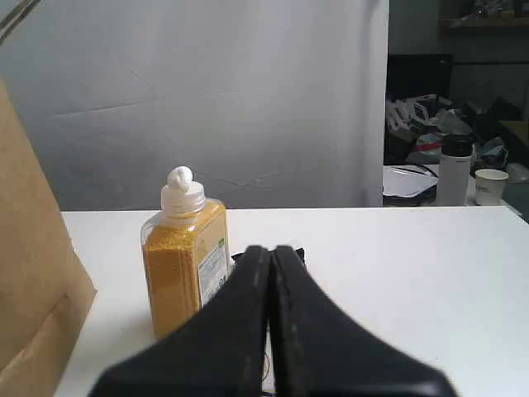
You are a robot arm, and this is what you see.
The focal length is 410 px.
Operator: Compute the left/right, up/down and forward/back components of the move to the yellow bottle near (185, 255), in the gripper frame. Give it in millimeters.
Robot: 70 to the left, 117 down and 221 forward
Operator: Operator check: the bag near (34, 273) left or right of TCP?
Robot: left
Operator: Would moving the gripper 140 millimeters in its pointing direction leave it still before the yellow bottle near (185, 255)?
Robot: Yes.
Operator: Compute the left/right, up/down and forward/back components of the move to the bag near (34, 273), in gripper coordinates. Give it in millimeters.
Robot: 188 to the left, 115 down and 192 forward
